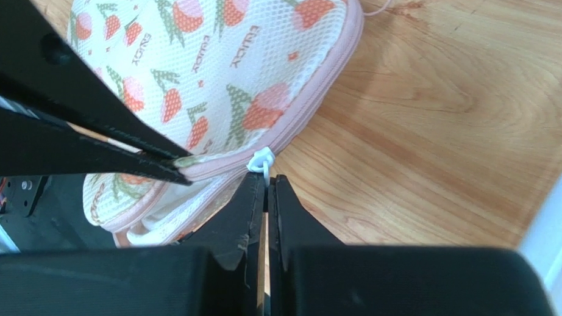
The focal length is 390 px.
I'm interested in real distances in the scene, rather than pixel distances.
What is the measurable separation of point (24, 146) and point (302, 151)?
183 mm

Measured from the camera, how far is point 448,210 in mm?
217

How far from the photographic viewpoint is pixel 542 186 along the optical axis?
0.644ft

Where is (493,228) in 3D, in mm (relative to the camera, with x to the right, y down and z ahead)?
(109, 36, 206)

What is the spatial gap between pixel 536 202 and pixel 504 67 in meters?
0.07

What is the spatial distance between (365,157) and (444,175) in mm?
45

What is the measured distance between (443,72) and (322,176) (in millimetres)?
94

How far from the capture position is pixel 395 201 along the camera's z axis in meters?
0.23

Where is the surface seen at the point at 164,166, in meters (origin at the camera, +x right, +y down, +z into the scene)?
(-0.042, 0.003, 0.141)

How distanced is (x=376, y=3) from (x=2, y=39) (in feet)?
0.69

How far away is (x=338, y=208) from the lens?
0.812 ft

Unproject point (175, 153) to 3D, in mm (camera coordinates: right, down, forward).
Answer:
(-39, -2, 145)

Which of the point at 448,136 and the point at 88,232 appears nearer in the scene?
the point at 448,136

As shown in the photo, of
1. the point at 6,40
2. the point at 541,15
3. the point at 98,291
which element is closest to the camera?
the point at 98,291

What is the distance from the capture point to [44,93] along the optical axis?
0.09m

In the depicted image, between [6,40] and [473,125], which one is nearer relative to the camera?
[6,40]

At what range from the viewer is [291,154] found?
0.27m

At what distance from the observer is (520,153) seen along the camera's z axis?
0.660ft

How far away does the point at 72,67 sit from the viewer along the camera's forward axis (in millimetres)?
101

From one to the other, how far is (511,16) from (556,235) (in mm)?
134

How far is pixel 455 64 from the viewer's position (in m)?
0.22

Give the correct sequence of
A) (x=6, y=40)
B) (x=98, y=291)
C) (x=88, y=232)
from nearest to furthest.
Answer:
(x=98, y=291) → (x=6, y=40) → (x=88, y=232)

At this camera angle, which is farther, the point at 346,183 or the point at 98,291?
the point at 346,183
